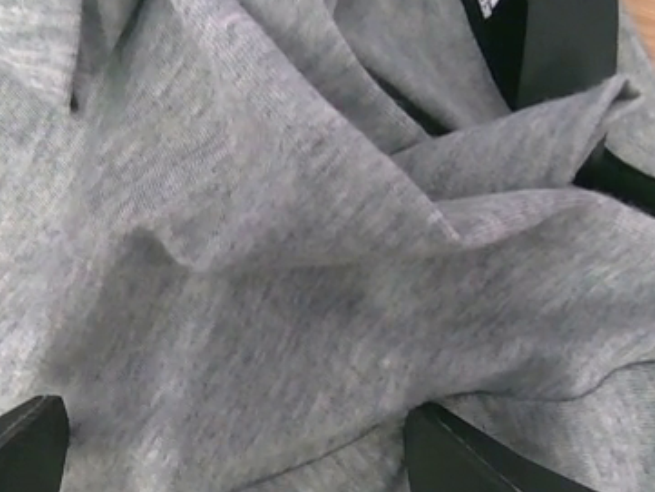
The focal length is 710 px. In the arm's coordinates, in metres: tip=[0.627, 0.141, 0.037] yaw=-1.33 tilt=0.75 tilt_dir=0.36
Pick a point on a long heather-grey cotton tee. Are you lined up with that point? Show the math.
Long heather-grey cotton tee: at (6, 147)
Spot straight below the gripper: (230, 413)
Offset right in the picture ~ -0.046 m
Offset up in the picture ~ 0.055 m
Picture right, in the arm's axes = (cos(yaw), sin(yaw)) = (cos(-1.33), sin(-1.33)) = (0.238, -0.971)
Picture up, in the arm's axes = (-sin(yaw), cos(yaw)) = (0.971, 0.238)
Move = offset right * picture right + offset up * picture up = -0.046 * (0.238, -0.971) + 0.055 * (0.971, 0.238) = (0.042, 0.058) m
New position = tip + move = (0.627, 0.141) + (0.042, 0.058) = (0.669, 0.199) m
Length of the move = sqrt(0.042**2 + 0.058**2) = 0.072 m
Lined up (within 0.02 m)? 0.072 >= 0.02, so no
